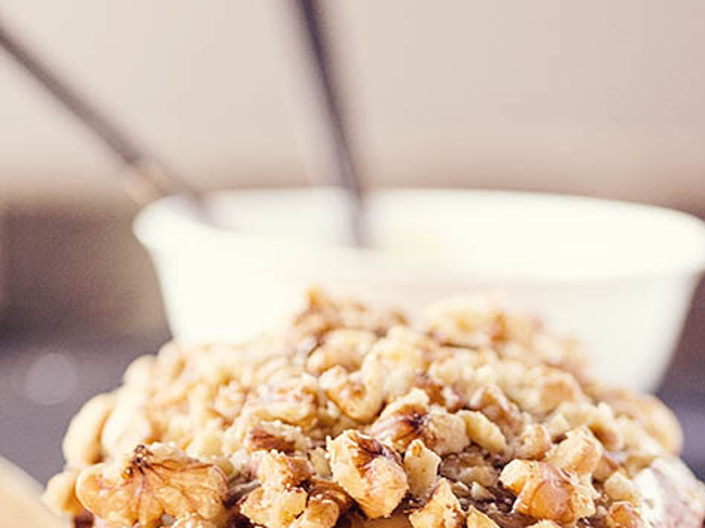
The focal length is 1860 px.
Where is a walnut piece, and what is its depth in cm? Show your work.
Position in the image: (152, 488)
Edge pixels: (76, 491), (226, 485)
Apparent size = √((226 − 76)² + (491 − 485)²) = 150 px
Actual size ≈ 2.2 cm
Depth = focal length × actual size ÷ apparent size = 1860 × 2.2 ÷ 150 = 27.3 cm
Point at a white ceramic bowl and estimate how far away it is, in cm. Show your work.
Position in the image: (439, 261)
Edge pixels: (140, 238), (698, 274)
Apparent size = √((698 − 140)² + (274 − 238)²) = 559 px
Actual size ≈ 12.2 cm
Depth = focal length × actual size ÷ apparent size = 1860 × 12.2 ÷ 559 = 40.6 cm
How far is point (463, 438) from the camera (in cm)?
27.8
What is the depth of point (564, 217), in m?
0.431
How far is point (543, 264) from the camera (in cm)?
42.7
